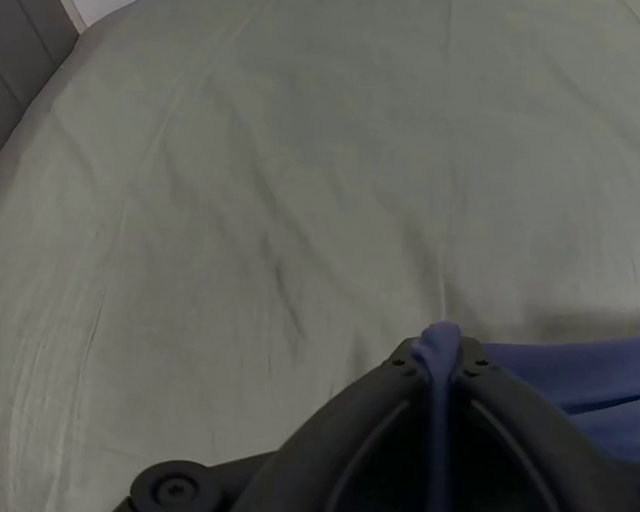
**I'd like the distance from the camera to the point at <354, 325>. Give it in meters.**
The camera is 0.200 meters from the point at <354, 325>.

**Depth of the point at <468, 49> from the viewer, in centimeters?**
The camera is 27.7 centimeters from the point at <468, 49>.

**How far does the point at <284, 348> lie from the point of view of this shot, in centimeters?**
Maybe 20.7 centimeters.

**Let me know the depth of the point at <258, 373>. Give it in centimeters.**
The depth is 20.6 centimeters.

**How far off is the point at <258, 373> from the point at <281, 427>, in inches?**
About 1.3 inches, straight-line.

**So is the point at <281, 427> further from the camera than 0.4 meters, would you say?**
No

